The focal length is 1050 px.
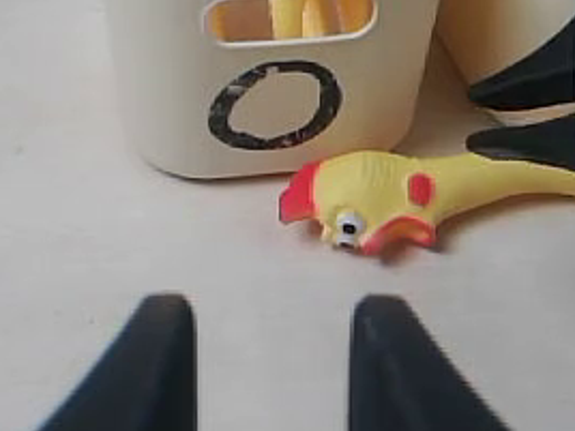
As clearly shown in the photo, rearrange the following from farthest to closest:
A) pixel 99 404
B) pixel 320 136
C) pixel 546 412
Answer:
pixel 320 136, pixel 546 412, pixel 99 404

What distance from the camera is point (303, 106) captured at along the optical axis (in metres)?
0.51

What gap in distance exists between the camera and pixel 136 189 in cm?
54.0

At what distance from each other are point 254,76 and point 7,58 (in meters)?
0.20

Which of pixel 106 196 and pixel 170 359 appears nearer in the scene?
pixel 170 359

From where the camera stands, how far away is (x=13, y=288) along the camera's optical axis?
49.1 centimetres

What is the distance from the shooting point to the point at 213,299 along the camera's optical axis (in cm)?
49.1

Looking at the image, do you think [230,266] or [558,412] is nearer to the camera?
[558,412]

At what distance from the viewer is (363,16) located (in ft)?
1.59

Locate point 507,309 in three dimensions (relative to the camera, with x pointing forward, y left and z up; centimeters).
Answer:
(49.3, -10.0, -4.2)

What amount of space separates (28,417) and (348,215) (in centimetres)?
16.6

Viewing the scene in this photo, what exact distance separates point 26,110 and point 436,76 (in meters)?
0.24

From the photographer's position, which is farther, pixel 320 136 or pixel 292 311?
pixel 320 136

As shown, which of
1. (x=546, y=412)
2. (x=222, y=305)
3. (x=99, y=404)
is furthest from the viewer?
(x=222, y=305)

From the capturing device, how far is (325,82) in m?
0.50

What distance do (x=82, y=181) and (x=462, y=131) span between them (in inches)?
8.19

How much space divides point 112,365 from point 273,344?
378 millimetres

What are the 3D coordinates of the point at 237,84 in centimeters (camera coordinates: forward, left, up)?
(49.2, 2.4, 6.1)

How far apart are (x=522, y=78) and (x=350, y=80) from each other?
12.0cm

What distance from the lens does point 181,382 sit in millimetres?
105

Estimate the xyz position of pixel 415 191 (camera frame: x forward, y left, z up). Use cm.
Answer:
(50.3, -6.0, 1.1)

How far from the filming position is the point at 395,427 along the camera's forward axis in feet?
0.30

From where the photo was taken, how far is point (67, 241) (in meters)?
0.51
